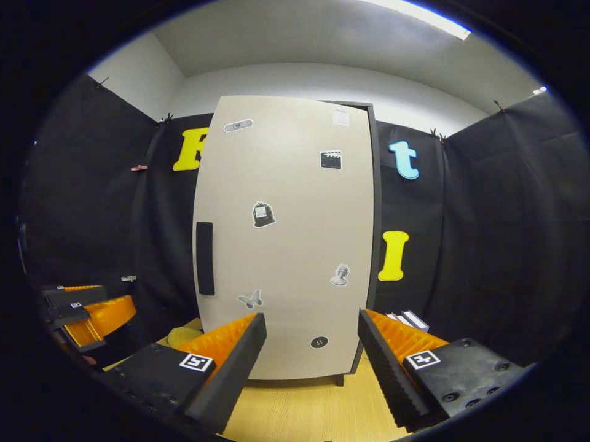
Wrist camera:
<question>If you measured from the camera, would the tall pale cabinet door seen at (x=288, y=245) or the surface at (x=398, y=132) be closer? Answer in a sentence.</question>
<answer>Measured from the camera, the closer of the tall pale cabinet door seen at (x=288, y=245) and the surface at (x=398, y=132) is the tall pale cabinet door seen at (x=288, y=245).</answer>
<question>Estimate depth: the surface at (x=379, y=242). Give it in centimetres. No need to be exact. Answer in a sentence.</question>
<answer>In this image, the depth of the surface at (x=379, y=242) is roughly 39 centimetres.</answer>
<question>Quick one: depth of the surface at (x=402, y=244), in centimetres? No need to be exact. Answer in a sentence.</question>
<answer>The estimated depth of the surface at (x=402, y=244) from the camera is 100 centimetres.</answer>
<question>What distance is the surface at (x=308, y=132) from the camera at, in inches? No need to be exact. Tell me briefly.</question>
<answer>The depth of the surface at (x=308, y=132) is 15 inches.</answer>
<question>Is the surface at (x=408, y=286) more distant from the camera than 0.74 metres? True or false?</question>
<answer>true</answer>
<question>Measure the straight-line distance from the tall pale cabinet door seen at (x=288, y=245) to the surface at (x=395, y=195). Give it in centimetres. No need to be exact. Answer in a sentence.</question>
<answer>The vector from the tall pale cabinet door seen at (x=288, y=245) to the surface at (x=395, y=195) has a length of 90 centimetres.</answer>
